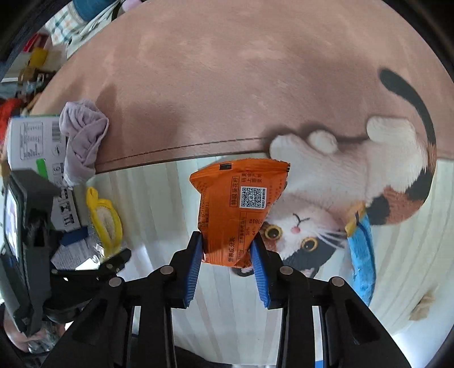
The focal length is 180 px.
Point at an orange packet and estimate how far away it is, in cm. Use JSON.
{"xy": [238, 204], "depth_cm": 10.4}
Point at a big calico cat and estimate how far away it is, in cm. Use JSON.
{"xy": [340, 198], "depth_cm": 14.4}
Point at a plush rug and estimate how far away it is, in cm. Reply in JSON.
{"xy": [227, 84], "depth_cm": 13.9}
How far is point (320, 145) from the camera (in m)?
0.137
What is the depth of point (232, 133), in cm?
15.1
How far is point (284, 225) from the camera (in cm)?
16.3
